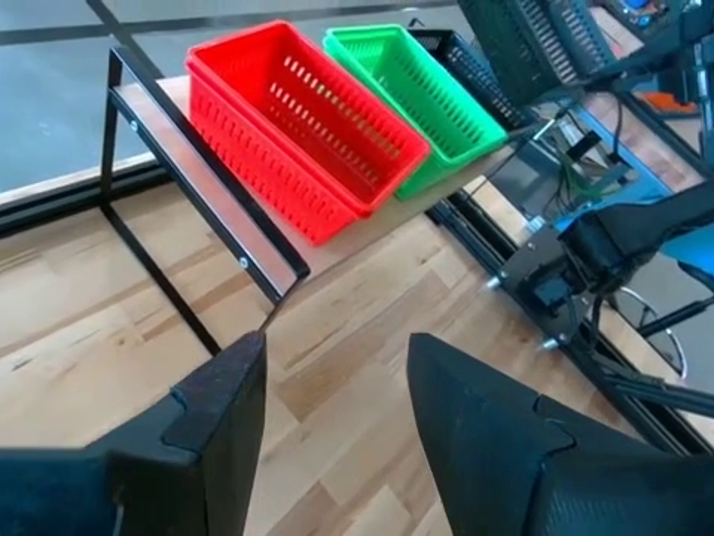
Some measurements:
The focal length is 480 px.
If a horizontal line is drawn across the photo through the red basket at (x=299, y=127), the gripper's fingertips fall below it.
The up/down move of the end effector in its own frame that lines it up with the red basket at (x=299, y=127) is 3.4 cm up.
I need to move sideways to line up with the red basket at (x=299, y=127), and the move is 1.3 cm left.
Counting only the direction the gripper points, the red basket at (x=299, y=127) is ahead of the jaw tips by 29.5 cm.
